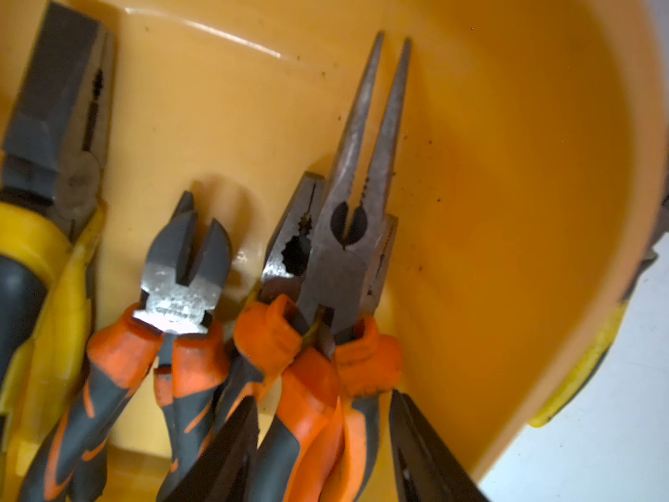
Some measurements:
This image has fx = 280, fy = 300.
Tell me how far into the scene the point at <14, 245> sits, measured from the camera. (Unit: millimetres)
Depth: 77 millimetres.
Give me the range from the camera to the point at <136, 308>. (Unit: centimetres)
9.9 centimetres.
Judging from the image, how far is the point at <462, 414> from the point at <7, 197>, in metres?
approx 0.141 metres
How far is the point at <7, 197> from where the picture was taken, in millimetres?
It's roughly 78 millimetres from the lens.
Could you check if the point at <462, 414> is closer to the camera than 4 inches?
Yes
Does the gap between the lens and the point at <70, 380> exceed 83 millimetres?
Yes
